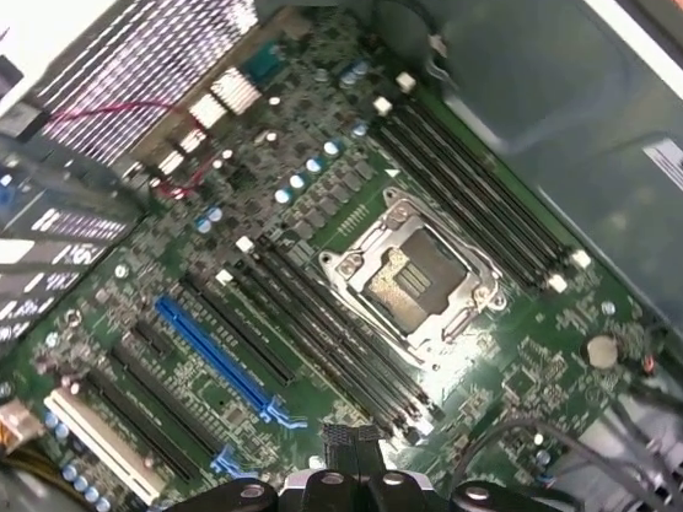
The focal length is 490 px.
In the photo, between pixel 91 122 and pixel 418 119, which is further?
pixel 418 119

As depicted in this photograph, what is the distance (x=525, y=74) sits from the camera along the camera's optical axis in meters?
0.226

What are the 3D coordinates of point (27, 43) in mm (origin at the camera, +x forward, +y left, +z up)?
(142, 95, 64)

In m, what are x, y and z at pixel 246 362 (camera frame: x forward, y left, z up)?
(0.292, 0.058, -0.065)

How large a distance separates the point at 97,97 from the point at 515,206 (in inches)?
9.23

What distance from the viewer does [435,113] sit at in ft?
0.993

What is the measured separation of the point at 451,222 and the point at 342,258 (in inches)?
2.81

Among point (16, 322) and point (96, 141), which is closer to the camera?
point (96, 141)

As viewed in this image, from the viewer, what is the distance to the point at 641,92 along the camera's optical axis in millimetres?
183

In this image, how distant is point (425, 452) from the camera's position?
29.5 cm

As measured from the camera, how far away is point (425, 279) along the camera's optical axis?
29.8 cm

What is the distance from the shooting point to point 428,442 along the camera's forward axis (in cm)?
29.6

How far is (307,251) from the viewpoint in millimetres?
296

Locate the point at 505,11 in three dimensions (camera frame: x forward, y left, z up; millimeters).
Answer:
(202, -68, 101)

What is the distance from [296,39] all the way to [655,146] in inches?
7.41

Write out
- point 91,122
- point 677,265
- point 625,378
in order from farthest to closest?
point 625,378
point 677,265
point 91,122

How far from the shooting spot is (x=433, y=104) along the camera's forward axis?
304mm

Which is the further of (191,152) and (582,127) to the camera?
(191,152)

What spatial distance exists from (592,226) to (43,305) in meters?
0.322

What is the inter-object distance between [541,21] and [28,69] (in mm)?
183

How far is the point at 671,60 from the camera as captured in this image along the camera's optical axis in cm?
15.6

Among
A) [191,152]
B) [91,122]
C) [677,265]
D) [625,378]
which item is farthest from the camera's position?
[625,378]

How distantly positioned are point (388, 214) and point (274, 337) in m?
0.102
